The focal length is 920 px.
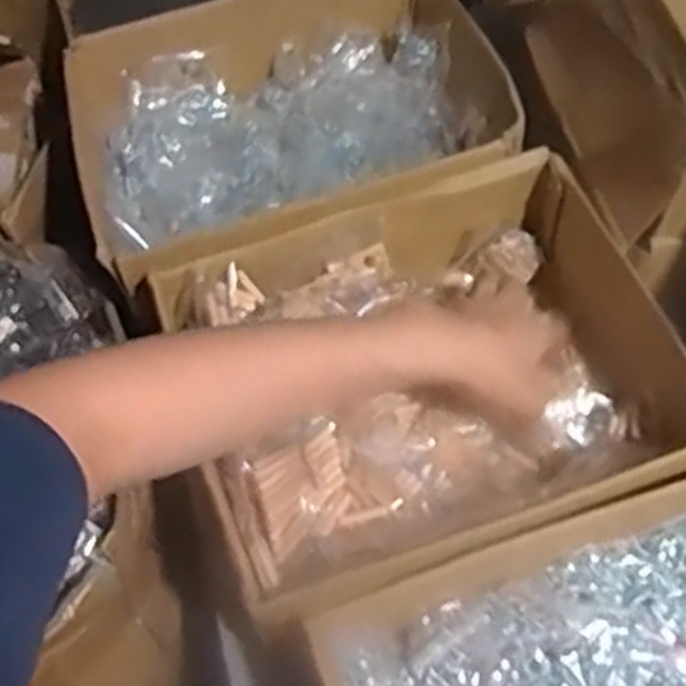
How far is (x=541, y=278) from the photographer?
28.57 inches

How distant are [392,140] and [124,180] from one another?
0.238 metres

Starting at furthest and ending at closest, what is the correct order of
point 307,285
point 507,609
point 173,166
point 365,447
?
point 173,166 > point 307,285 > point 365,447 > point 507,609

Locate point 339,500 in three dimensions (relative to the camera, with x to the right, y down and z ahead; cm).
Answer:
(-0.2, 9.4, 55.9)

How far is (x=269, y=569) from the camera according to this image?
0.559 meters

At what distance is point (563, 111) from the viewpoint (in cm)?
68.9

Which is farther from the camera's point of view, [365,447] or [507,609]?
[365,447]

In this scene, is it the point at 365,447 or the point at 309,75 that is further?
the point at 309,75

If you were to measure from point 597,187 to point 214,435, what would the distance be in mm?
333

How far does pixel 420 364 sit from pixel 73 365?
0.676ft

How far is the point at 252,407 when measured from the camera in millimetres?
491

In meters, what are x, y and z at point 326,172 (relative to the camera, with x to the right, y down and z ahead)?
(-0.014, -0.147, 0.779)

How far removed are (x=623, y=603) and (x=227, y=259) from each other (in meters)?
0.333

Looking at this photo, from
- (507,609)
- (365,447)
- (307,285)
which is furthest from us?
(307,285)

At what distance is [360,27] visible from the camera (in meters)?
0.825

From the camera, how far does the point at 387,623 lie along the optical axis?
0.543 m

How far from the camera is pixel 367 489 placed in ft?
1.843

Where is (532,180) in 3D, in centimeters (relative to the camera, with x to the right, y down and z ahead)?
(14.1, -12.1, 67.8)

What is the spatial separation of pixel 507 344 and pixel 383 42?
0.379 metres

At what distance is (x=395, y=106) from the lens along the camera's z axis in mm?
818

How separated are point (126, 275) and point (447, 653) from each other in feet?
1.059

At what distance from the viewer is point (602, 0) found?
64.5cm

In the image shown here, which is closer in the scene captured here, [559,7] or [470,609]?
[470,609]
